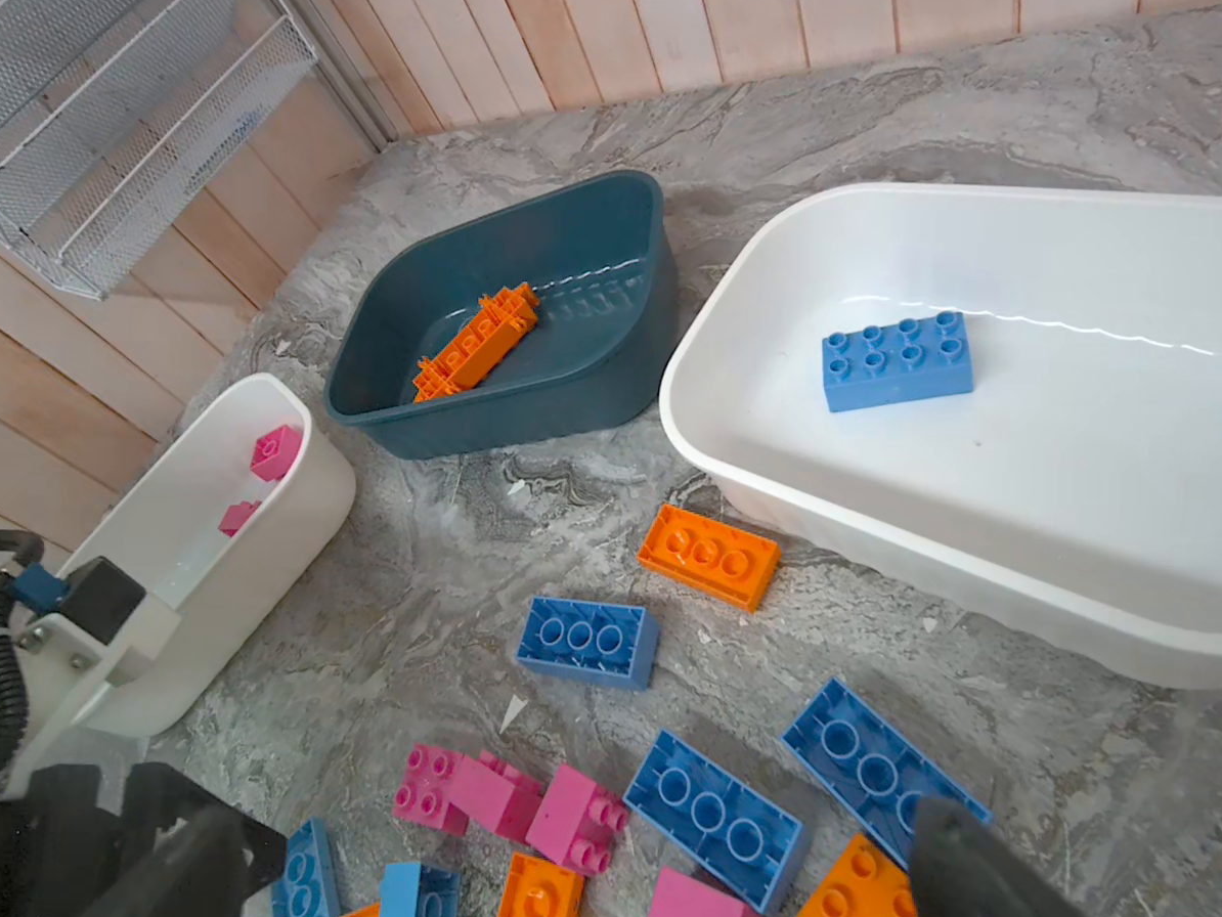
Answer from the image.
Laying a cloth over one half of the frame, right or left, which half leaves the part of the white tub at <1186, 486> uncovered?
left
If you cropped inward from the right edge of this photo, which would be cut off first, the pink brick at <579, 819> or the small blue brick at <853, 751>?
the small blue brick
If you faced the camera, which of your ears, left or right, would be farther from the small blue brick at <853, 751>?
right
